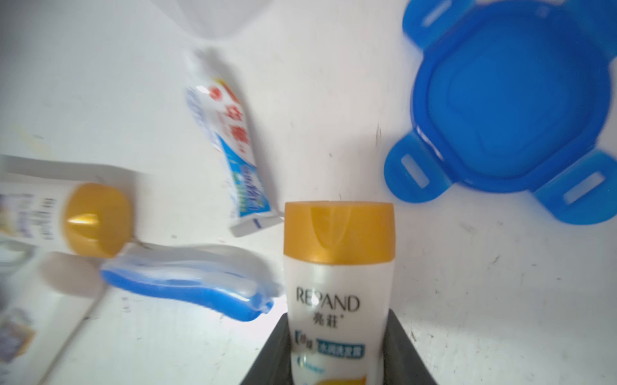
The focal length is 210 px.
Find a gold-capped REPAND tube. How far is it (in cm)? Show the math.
Position in the image: (337, 266)
Edge pixels: (286, 293), (391, 293)
Span in pixels = 391 − 286 = 105 px
True span ≈ 3.4 cm
Depth = focal length × true span / span in pixels = 210 × 3.4 / 105 = 6.8 cm
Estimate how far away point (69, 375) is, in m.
0.15
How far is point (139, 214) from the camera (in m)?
0.14
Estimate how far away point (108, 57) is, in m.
0.15
